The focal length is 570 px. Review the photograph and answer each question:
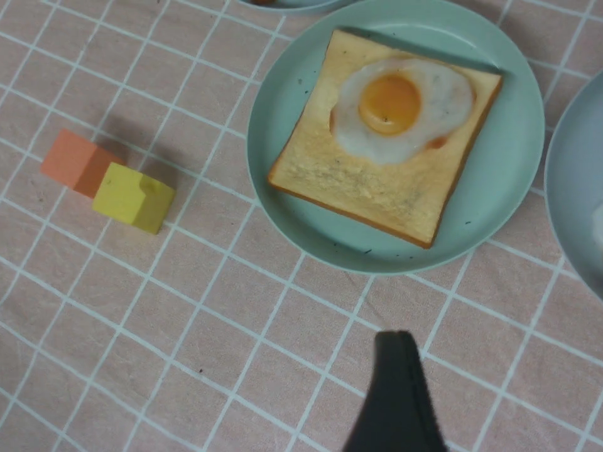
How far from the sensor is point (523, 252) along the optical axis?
1.126ft

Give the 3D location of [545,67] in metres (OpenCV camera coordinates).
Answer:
(0.156, -0.101, 0.368)

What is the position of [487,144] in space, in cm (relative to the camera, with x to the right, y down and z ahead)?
(11.7, -5.2, 36.1)

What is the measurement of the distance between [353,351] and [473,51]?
0.210 m

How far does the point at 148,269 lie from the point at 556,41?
31.1 centimetres

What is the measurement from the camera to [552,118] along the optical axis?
35.8 centimetres

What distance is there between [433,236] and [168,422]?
0.208 metres

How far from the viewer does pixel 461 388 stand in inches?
13.14

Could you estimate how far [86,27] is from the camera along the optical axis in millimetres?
466

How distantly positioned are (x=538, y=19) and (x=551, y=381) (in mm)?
230

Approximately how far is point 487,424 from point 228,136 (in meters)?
0.254

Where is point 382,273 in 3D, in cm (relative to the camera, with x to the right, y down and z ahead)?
(4.8, 2.8, 33.9)

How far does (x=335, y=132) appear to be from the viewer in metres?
0.365

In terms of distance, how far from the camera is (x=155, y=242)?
1.328 feet

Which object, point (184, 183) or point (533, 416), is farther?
point (184, 183)

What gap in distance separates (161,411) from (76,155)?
0.183m

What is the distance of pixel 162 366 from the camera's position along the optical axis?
381mm

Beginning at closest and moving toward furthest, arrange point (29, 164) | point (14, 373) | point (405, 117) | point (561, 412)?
1. point (561, 412)
2. point (405, 117)
3. point (14, 373)
4. point (29, 164)

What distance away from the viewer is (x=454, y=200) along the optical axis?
358mm

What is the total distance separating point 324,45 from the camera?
1.317 ft

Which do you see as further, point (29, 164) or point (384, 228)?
point (29, 164)

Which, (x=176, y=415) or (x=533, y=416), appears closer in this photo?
(x=533, y=416)

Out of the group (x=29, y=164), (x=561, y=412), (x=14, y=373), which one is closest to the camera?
(x=561, y=412)
